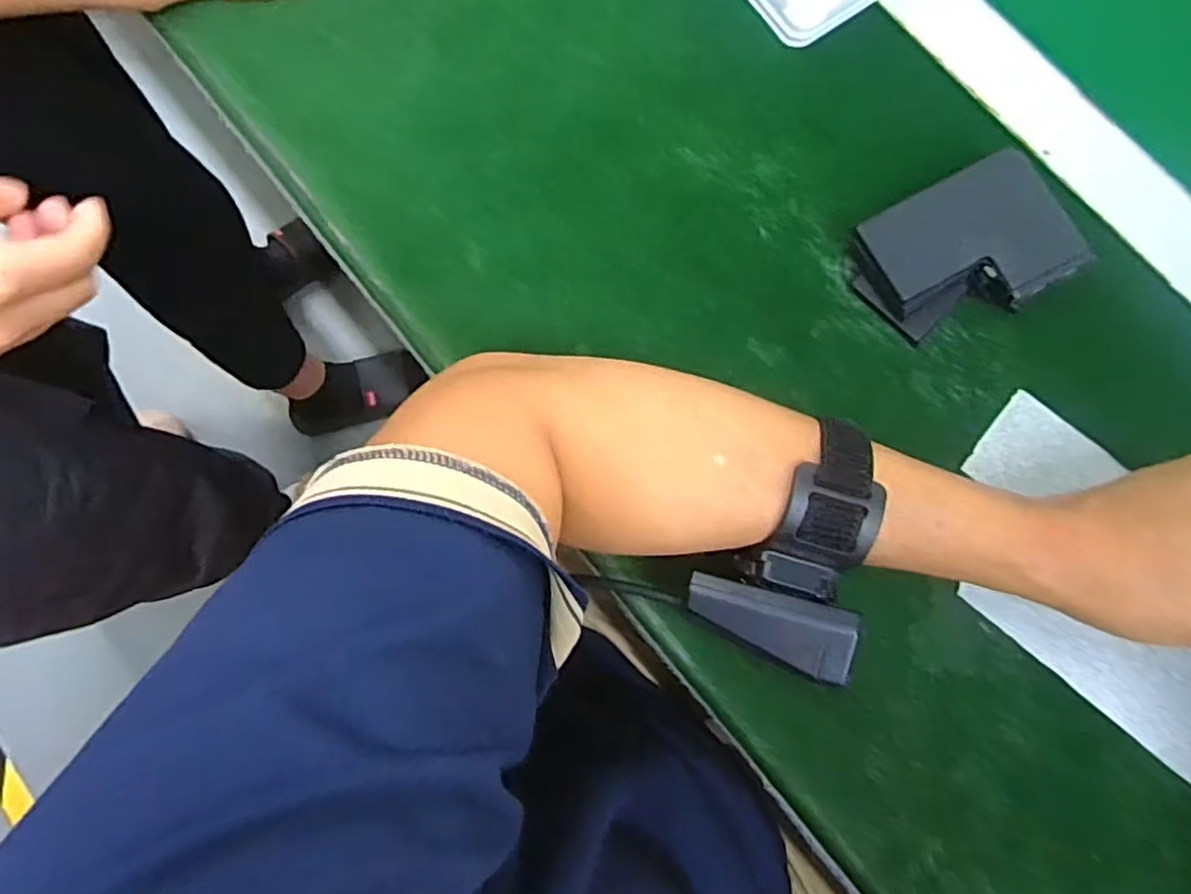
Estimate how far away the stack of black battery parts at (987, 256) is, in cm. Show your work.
Opposite edges: (861, 297), (1056, 195)
Real span ≈ 10.4 cm
Span in the image = √((1056 − 861)² + (297 − 195)²) = 220 px
Focal length ≈ 680 px
Distance = focal length × real span / span in the image = 680 × 10.4 / 220 = 32.1 cm
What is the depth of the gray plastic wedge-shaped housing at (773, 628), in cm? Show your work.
Opposite edges: (687, 607), (855, 651)
Real span ≈ 7.0 cm
Span in the image = √((855 − 687)² + (651 − 607)²) = 174 px
Distance = focal length × real span / span in the image = 680 × 7.0 / 174 = 27.4 cm
